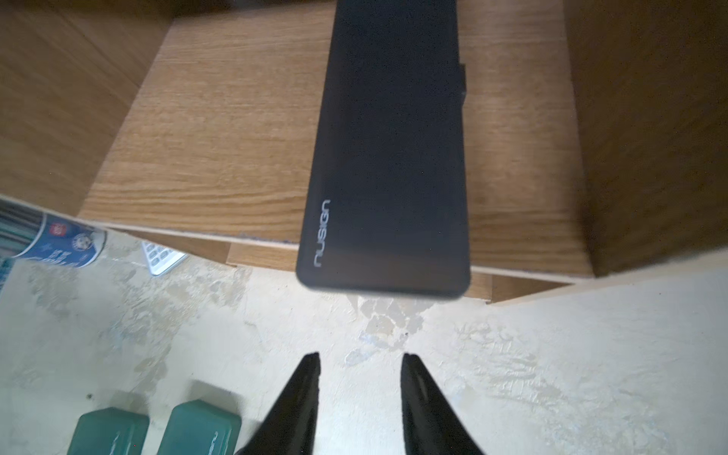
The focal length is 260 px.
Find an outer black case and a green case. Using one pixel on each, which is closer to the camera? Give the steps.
Outer black case: pixel (385, 218), depth: about 10.6 cm
Green case: pixel (203, 429), depth: about 25.8 cm
Depths: 10.6 < 25.8
Answer: outer black case
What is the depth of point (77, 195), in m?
0.175
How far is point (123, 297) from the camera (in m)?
0.359
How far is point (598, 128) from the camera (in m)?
0.114
